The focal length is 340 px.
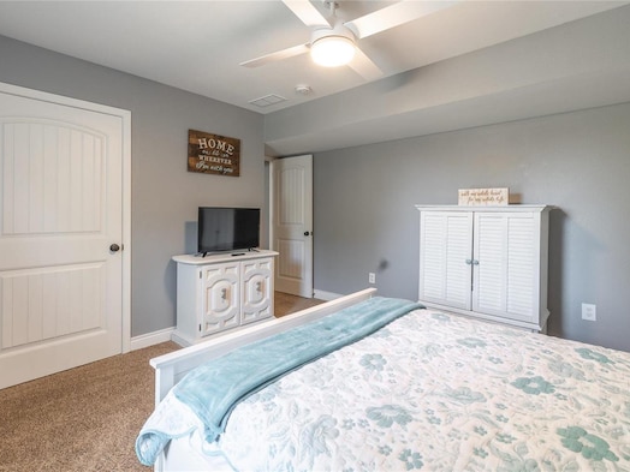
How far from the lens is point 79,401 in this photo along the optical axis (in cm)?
203

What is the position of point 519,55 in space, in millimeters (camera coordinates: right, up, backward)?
(1359, 1199, -2281)

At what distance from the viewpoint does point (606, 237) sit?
106 inches

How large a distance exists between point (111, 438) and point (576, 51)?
11.3 feet

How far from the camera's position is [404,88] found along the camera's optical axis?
280cm

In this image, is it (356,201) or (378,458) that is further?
(356,201)

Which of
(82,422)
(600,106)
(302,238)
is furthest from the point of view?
(302,238)

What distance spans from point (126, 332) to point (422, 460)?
273cm

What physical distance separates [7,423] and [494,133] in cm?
416

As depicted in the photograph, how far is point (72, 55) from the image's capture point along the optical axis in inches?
96.1

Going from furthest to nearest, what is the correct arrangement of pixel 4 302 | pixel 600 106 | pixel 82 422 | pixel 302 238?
1. pixel 302 238
2. pixel 600 106
3. pixel 4 302
4. pixel 82 422

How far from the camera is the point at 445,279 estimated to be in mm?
3036

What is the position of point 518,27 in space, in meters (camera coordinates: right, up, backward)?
(1.28, 1.32, -2.16)

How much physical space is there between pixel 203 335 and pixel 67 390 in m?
1.00

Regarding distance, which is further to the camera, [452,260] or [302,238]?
[302,238]

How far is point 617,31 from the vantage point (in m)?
1.99

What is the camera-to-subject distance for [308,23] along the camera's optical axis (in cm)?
174

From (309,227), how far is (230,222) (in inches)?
62.2

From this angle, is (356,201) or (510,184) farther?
(356,201)

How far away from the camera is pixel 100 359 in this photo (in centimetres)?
263

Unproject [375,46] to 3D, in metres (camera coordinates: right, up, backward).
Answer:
(0.42, 1.32, -2.35)

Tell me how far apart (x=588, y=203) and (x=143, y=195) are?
3.69 meters

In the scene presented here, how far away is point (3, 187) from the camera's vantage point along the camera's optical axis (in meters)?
2.17
